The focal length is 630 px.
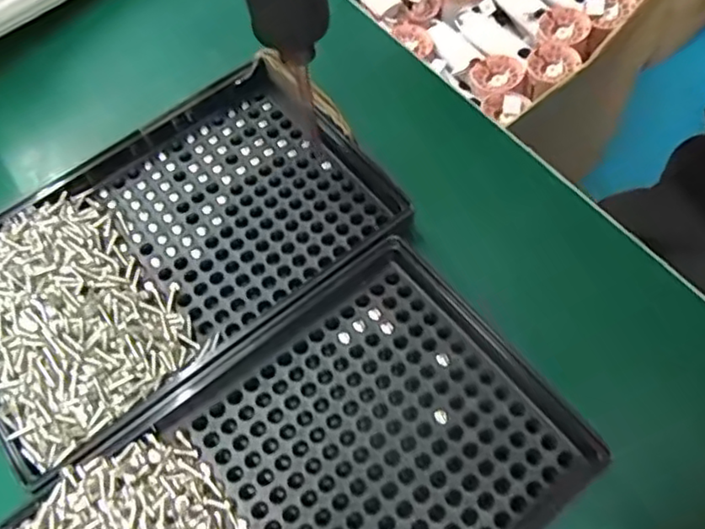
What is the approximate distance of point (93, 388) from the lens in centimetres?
17.3

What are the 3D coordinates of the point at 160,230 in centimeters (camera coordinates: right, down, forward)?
(-6.4, -1.1, 20.7)

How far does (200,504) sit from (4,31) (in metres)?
0.211

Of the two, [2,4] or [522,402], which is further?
[2,4]

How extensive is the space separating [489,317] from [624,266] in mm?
53

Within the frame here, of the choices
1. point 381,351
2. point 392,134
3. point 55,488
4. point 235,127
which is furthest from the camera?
point 392,134

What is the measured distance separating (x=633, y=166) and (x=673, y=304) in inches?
36.33

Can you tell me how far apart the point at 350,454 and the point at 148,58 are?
0.642 ft

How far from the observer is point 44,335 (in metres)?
0.179

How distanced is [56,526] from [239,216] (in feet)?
0.338

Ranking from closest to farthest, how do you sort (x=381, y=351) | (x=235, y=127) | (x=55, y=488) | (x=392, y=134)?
(x=55, y=488) → (x=381, y=351) → (x=235, y=127) → (x=392, y=134)

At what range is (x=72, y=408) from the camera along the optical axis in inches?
6.69

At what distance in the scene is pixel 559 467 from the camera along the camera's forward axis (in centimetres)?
16.6

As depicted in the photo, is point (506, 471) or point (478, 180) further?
point (478, 180)

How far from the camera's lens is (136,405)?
17.2cm

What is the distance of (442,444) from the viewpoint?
17.1cm

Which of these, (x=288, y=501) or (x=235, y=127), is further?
(x=235, y=127)

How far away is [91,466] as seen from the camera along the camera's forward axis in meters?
0.163

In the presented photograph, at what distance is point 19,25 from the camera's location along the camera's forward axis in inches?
10.20

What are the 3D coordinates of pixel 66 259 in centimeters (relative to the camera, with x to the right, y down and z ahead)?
(-8.9, -0.1, 19.5)

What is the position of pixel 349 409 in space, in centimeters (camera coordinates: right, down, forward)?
(-0.1, 4.1, 17.6)

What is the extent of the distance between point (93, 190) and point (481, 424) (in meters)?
0.150

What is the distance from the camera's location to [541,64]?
76.9 cm
